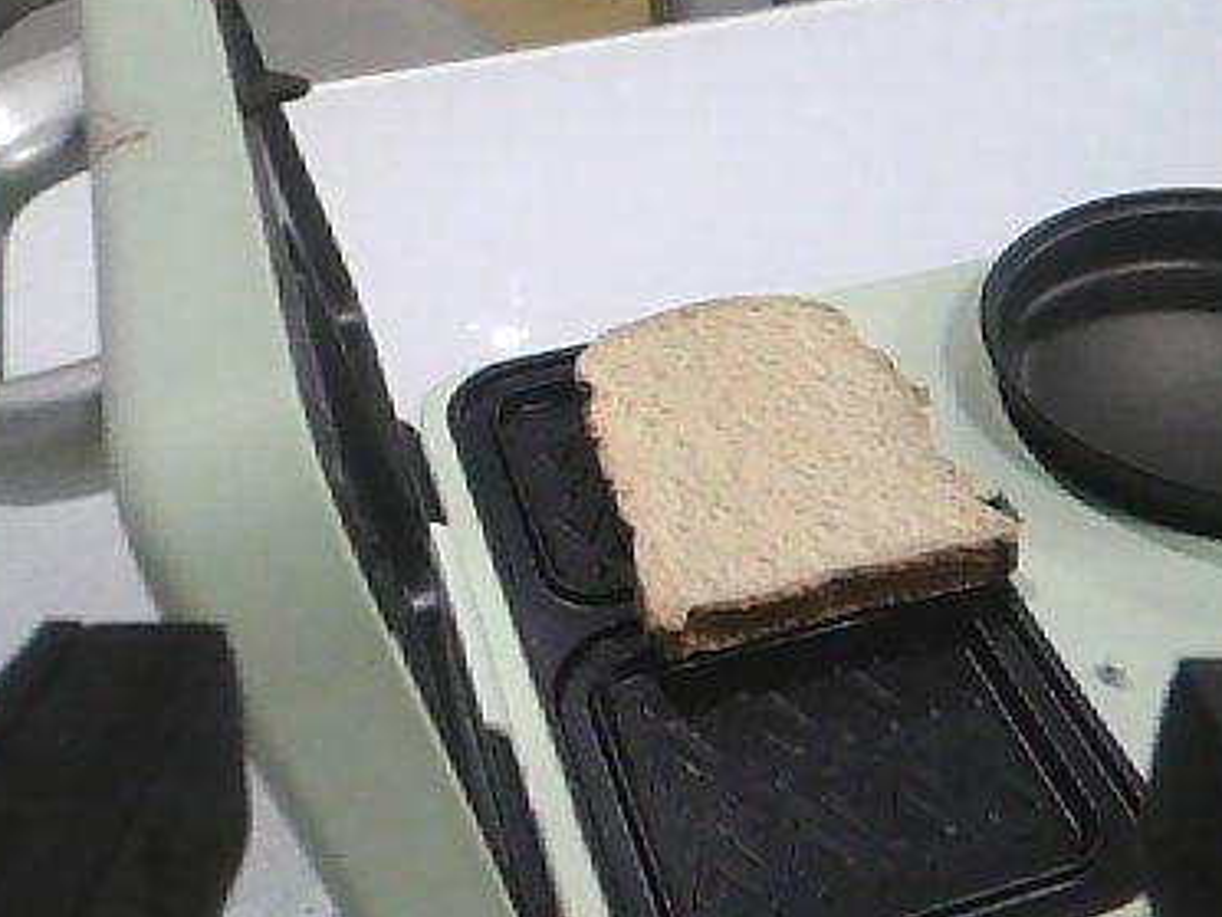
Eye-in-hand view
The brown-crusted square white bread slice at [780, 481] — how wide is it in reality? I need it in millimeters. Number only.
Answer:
97
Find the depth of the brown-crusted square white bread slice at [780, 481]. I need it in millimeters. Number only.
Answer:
468
